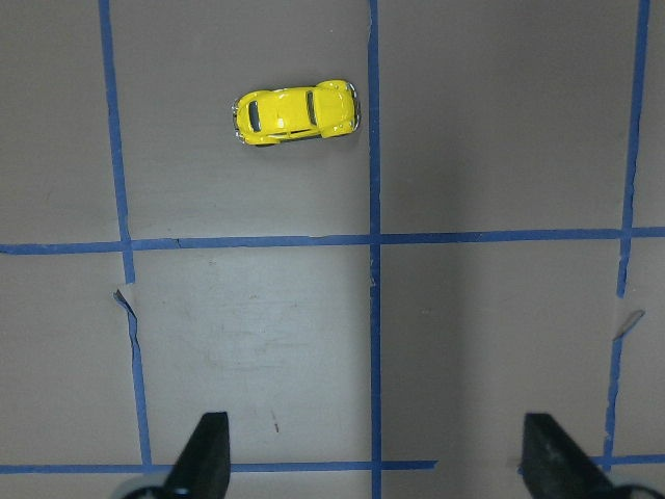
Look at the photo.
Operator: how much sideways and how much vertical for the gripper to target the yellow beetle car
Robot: 71 millimetres to the left / 146 millimetres up
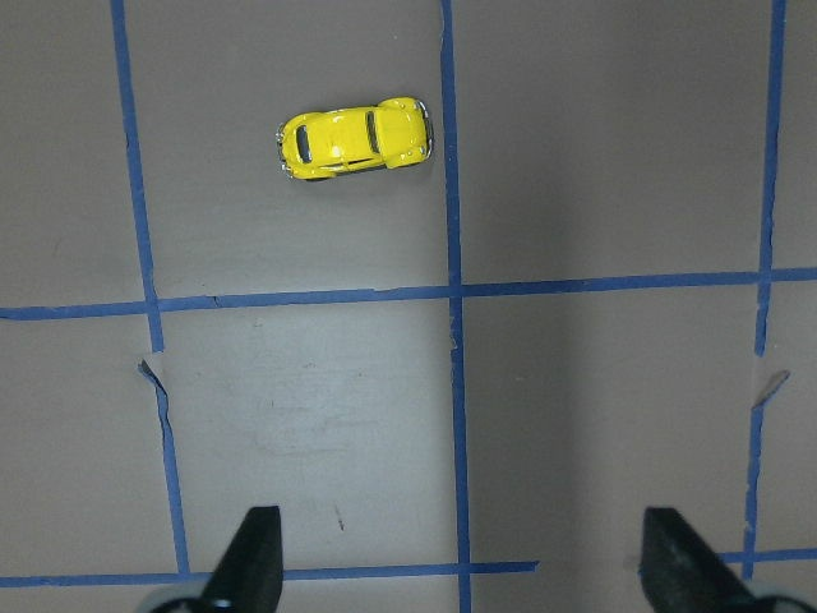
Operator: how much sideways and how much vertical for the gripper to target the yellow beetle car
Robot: 76 millimetres to the left / 145 millimetres up
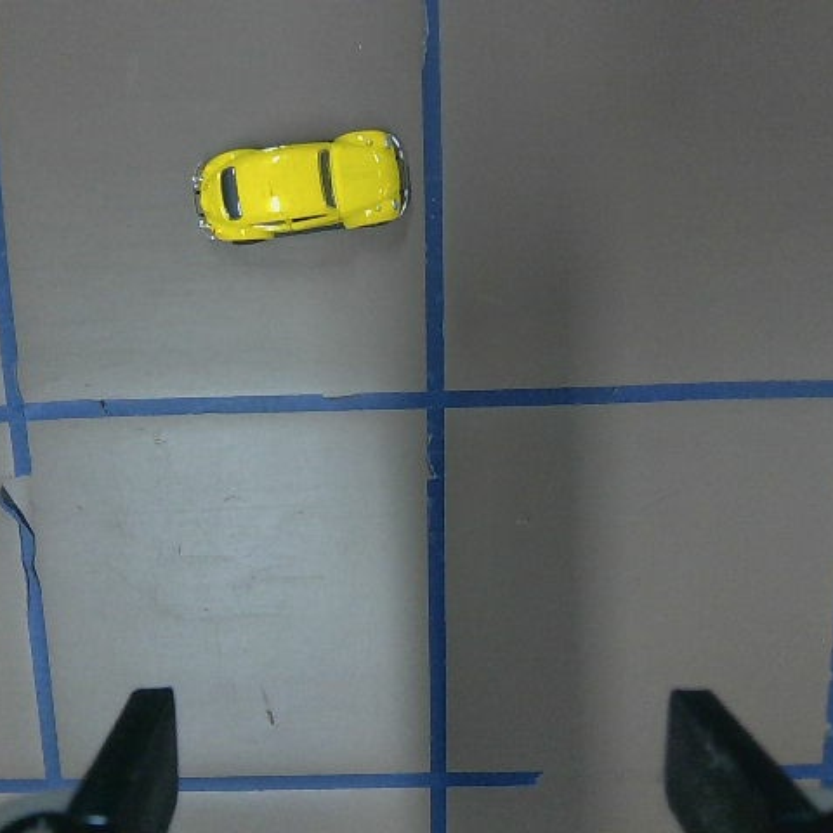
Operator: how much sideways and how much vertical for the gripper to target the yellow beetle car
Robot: 18 millimetres to the left / 151 millimetres up
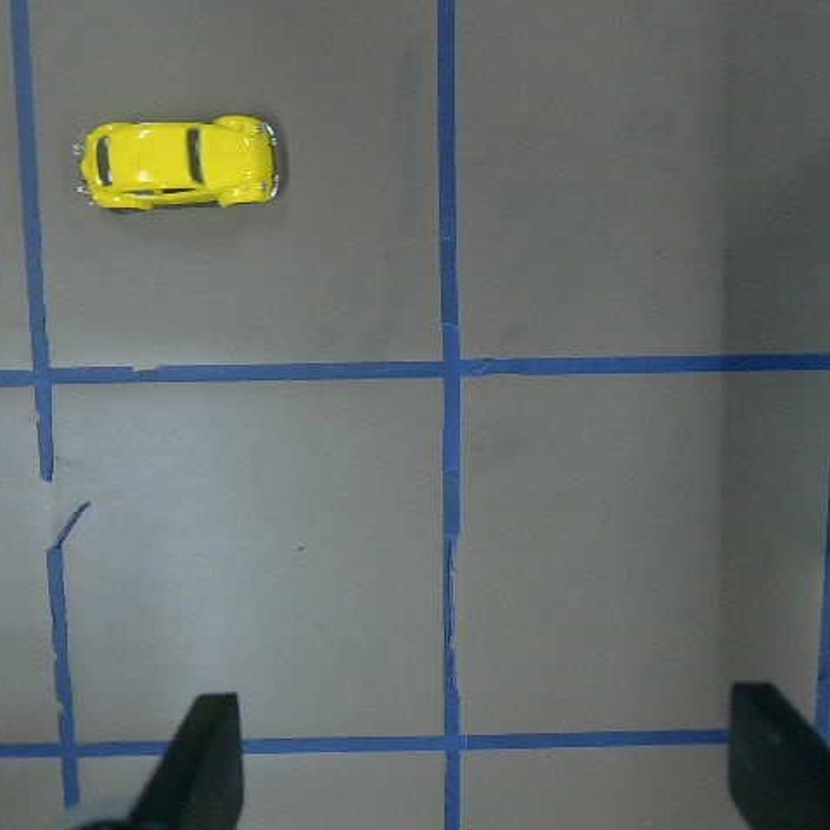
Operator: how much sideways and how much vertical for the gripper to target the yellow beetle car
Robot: 137 millimetres to the left / 169 millimetres up
